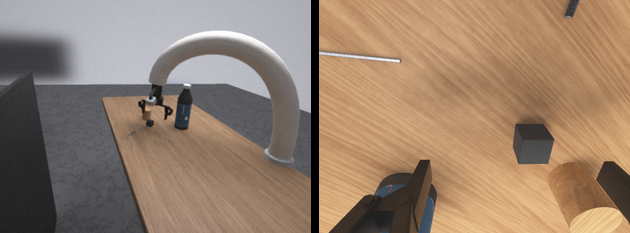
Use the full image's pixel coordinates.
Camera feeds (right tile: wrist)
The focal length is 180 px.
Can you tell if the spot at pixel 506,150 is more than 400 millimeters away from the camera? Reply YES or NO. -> NO
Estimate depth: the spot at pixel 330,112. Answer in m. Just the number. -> 0.151
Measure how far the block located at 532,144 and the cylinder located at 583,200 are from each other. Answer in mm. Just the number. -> 64
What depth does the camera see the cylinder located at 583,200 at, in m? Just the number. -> 0.147
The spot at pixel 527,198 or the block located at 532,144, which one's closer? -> block located at 532,144
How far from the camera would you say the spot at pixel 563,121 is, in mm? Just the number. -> 160
